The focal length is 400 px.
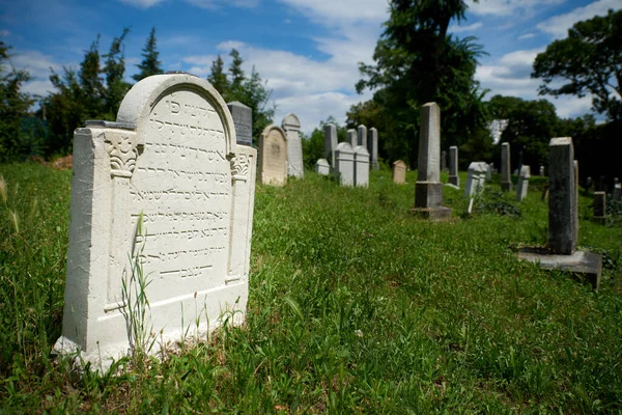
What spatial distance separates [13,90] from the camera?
38.4ft

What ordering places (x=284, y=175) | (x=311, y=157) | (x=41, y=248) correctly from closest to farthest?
(x=41, y=248) < (x=284, y=175) < (x=311, y=157)

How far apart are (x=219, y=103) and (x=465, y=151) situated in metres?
52.2

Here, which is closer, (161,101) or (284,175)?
(161,101)

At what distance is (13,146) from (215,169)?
523 inches

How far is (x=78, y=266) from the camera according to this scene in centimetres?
223

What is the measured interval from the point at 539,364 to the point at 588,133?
39.2 meters

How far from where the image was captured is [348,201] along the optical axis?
317 inches

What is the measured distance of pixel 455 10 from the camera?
24.9 metres

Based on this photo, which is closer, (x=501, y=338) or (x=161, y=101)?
(x=161, y=101)

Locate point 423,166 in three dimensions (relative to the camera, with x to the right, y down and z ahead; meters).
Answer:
(2.66, -0.97, 9.38)

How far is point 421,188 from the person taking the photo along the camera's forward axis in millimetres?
9250

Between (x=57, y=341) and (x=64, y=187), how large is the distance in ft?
18.8

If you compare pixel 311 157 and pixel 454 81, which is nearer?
pixel 311 157

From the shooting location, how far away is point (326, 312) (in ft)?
10.2

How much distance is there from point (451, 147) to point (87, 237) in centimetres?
2202

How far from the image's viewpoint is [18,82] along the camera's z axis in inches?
470

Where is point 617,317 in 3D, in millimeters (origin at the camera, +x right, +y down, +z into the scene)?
(2822, 1017, 3652)

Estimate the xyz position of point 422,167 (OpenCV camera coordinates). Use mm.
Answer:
(2641, -946, 9398)

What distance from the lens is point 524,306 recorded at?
378 cm

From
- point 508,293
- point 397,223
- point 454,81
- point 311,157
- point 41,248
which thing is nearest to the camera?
point 41,248

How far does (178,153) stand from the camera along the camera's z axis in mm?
2623

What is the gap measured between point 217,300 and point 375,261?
6.65 ft
